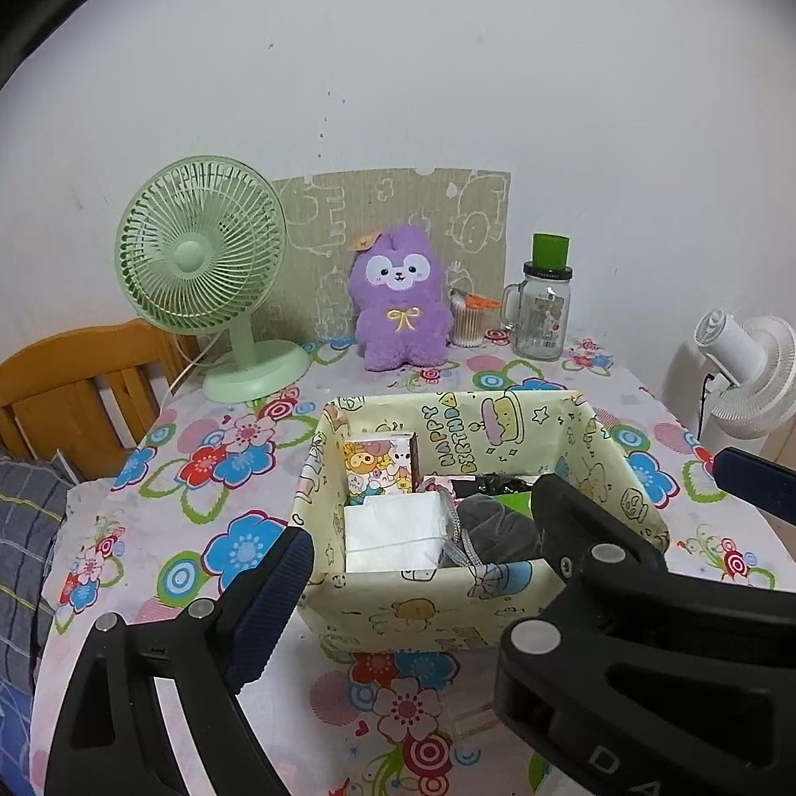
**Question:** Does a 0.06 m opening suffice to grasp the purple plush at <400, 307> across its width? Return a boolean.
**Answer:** False

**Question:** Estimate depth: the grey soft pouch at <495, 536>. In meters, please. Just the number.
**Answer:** 0.196

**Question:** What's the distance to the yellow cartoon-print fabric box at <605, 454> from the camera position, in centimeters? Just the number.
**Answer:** 23.2

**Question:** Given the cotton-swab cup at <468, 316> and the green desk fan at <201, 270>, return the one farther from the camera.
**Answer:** cotton-swab cup

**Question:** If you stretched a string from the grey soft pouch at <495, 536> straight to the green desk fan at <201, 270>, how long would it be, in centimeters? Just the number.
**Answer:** 38.3

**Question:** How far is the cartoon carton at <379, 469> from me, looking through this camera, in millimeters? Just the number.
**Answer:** 261

